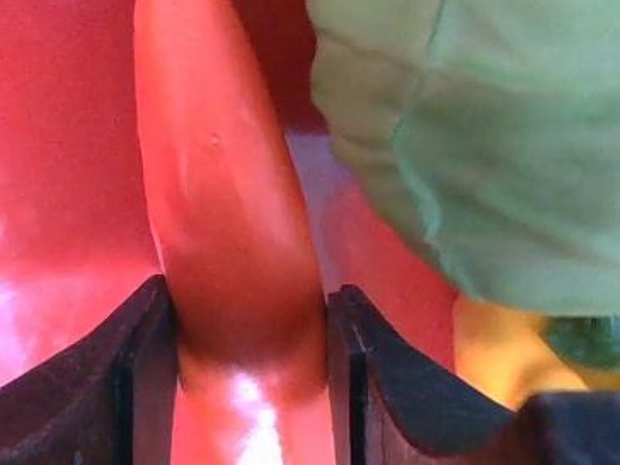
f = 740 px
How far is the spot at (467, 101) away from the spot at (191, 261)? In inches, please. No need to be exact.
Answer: 2
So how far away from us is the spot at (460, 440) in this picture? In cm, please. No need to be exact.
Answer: 7
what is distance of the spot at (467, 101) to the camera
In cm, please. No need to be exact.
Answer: 9
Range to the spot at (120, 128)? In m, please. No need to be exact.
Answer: 0.14
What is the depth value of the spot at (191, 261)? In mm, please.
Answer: 125
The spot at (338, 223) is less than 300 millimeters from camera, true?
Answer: yes
